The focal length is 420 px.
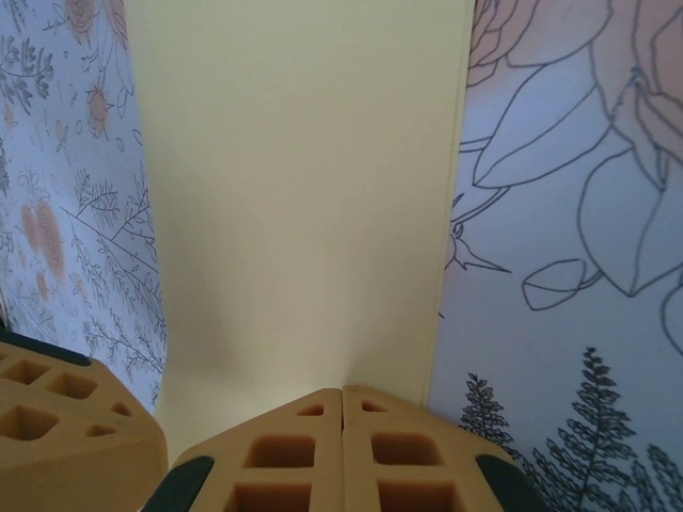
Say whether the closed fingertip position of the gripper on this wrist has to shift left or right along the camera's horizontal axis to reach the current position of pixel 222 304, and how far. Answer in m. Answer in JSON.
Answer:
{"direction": "left", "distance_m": 0.034}

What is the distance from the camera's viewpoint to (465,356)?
2.82 inches

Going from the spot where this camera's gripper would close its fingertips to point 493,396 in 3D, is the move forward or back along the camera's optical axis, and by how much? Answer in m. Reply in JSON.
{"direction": "back", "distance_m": 0.024}

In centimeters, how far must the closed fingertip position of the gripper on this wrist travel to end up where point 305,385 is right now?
1.3

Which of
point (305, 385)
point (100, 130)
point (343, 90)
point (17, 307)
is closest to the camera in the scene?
point (343, 90)

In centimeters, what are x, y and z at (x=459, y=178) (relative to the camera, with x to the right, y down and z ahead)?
(1.8, -1.2, 6.6)

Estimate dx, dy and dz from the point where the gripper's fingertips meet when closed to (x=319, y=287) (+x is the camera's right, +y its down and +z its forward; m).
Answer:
(-0.006, -0.027, -0.003)

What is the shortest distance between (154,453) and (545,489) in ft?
0.277

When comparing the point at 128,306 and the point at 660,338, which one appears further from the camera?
the point at 128,306

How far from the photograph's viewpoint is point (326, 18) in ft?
0.246

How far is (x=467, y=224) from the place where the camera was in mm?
66

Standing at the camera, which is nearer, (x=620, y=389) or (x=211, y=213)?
(x=620, y=389)

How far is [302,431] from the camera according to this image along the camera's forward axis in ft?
0.235

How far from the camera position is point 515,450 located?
2.71 inches

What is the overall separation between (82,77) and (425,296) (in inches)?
6.19

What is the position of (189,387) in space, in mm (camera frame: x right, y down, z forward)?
(-52, 45, 141)

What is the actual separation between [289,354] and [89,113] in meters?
0.129

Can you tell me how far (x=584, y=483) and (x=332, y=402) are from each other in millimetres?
43

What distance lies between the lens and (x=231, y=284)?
11.3 centimetres

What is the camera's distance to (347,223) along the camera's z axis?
8.2 centimetres

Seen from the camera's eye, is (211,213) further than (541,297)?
Yes

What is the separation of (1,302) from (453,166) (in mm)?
478

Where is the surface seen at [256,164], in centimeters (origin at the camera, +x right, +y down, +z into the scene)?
(-1.9, -2.1, 9.5)

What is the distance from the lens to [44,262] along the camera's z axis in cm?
25.6

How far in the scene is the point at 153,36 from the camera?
11.5cm

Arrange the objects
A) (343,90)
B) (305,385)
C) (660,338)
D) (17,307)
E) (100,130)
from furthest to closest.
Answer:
(17,307)
(100,130)
(305,385)
(343,90)
(660,338)
